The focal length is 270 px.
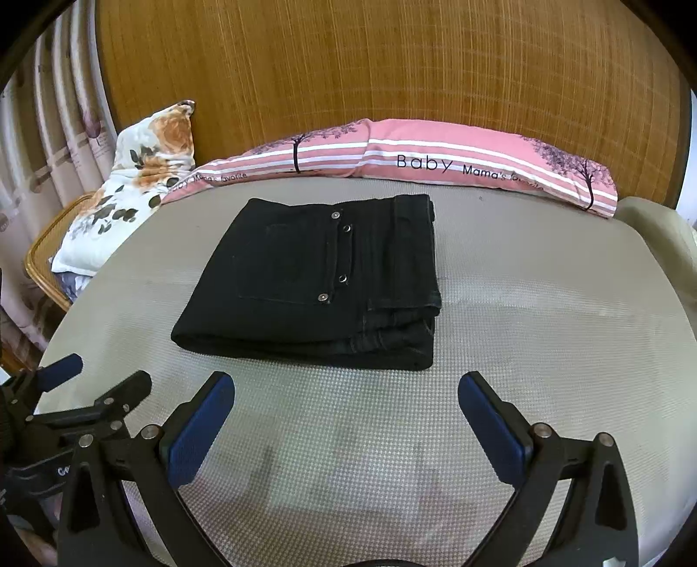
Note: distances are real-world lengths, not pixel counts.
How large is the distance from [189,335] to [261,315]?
0.079 m

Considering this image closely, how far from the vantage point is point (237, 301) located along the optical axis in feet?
0.820

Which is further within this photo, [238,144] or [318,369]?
[238,144]

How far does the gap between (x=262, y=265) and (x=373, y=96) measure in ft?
1.616

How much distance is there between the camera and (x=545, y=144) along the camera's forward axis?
366 mm

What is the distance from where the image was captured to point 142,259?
390 mm

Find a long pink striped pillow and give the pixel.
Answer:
[435,161]

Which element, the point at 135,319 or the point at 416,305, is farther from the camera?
the point at 135,319

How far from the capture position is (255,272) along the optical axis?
27.4cm

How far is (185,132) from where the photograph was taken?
59.2cm

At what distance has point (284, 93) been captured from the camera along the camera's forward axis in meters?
0.516

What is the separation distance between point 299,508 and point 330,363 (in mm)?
122

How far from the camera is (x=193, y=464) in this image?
0.067 metres

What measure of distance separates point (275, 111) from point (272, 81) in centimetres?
8.7

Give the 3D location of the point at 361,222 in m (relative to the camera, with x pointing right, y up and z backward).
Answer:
(0.016, 0.077, -0.276)

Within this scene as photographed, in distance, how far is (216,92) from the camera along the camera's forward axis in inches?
20.39

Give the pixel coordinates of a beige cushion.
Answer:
[654, 227]

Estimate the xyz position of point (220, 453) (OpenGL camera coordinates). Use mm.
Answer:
(-102, -128, -173)
